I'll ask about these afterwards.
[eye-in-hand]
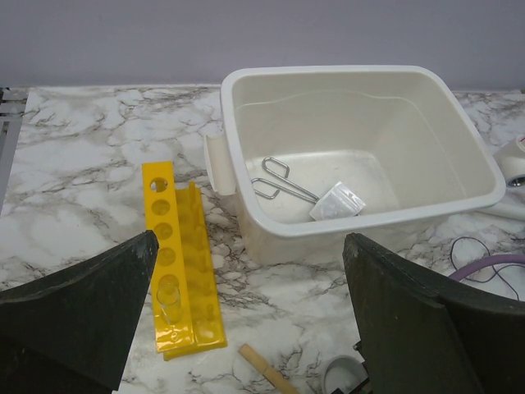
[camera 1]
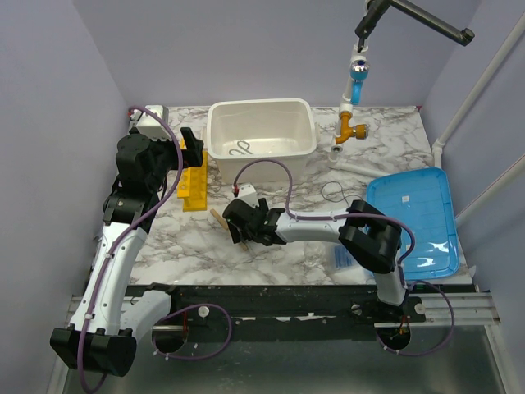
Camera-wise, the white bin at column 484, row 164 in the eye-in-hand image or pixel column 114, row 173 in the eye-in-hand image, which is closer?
The white bin at column 484, row 164 in the eye-in-hand image
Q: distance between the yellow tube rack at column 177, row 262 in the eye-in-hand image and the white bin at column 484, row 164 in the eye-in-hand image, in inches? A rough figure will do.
16 inches
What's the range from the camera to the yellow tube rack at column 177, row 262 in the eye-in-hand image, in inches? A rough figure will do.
14 inches
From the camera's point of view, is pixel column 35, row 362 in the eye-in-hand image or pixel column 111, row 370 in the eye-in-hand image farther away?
Pixel column 111, row 370 in the eye-in-hand image
